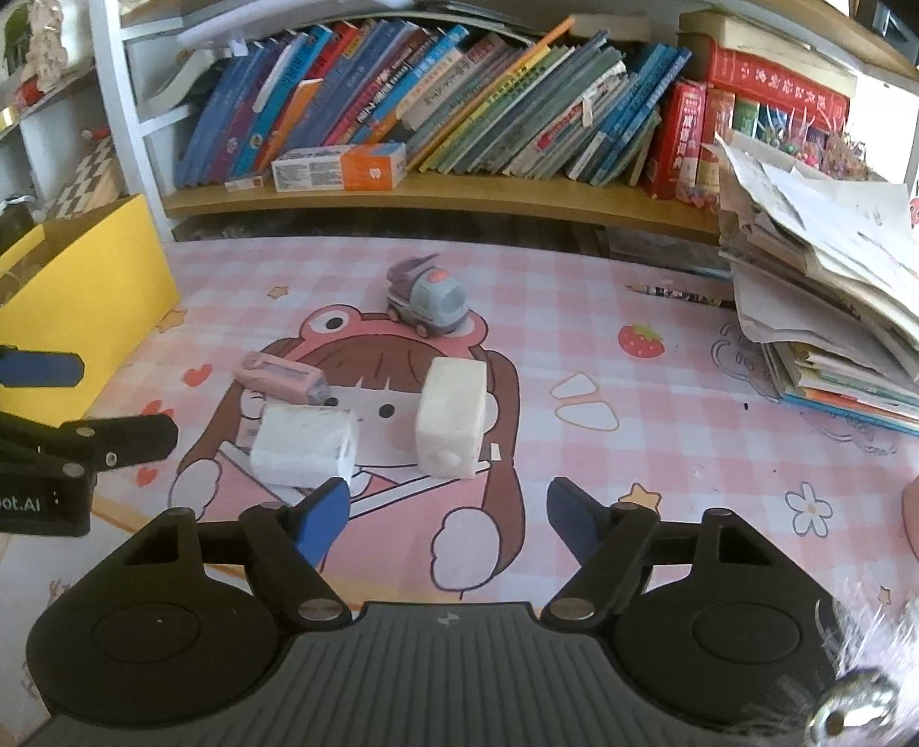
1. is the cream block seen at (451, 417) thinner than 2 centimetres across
no
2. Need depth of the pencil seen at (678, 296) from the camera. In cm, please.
33.9 centimetres
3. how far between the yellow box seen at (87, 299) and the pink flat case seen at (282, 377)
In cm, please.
19.1 centimetres
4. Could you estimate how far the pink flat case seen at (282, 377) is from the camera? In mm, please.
262 millimetres
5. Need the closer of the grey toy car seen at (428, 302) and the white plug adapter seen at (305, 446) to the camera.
the white plug adapter
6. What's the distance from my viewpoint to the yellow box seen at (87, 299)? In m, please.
0.248 metres
